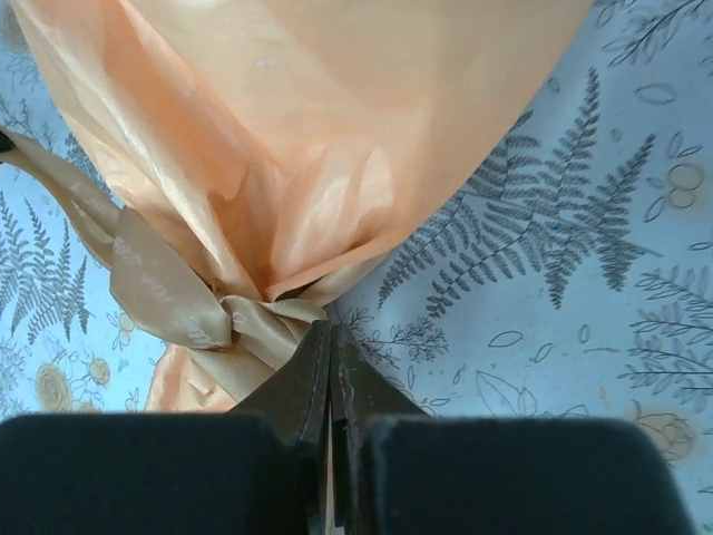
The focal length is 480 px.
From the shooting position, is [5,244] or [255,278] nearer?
[255,278]

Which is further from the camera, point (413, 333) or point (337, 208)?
point (413, 333)

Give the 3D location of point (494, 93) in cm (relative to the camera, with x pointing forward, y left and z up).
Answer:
(14.3, -4.0, 5.1)

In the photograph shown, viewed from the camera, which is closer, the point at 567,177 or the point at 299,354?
the point at 299,354

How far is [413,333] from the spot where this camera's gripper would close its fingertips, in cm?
5.5

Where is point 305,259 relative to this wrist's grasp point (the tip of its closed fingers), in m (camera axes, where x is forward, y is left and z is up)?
(0.020, 0.010, 0.023)

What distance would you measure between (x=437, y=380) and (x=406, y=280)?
0.042 metres

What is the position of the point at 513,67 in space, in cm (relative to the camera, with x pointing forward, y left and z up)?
(14.2, -4.5, 5.8)

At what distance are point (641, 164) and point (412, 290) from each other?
0.087m

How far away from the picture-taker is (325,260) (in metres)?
0.166

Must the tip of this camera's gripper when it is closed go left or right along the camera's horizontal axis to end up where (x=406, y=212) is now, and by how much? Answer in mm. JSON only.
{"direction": "right", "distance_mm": 23}

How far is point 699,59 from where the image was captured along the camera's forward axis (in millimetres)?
145

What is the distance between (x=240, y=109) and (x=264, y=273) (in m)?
0.059

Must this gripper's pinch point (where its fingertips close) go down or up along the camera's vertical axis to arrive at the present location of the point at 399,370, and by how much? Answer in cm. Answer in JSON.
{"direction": "down", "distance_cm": 2.2}

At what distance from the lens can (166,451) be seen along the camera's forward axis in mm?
31

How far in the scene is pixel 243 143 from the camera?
0.175 metres

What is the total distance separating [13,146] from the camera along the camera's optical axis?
223mm

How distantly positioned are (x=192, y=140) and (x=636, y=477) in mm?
168

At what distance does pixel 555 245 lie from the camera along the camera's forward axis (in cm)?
16.8

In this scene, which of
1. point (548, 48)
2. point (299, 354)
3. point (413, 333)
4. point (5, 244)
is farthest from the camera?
point (5, 244)

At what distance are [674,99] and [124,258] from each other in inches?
7.34

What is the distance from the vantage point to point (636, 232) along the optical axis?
6.17 inches

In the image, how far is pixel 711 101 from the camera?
0.475 feet

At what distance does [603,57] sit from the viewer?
0.509 ft

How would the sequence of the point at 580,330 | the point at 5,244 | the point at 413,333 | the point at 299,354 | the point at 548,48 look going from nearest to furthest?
the point at 299,354 < the point at 548,48 < the point at 580,330 < the point at 413,333 < the point at 5,244

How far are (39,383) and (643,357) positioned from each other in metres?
0.354

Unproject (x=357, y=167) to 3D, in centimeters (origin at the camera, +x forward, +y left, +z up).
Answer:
(15.9, 0.0, 3.3)
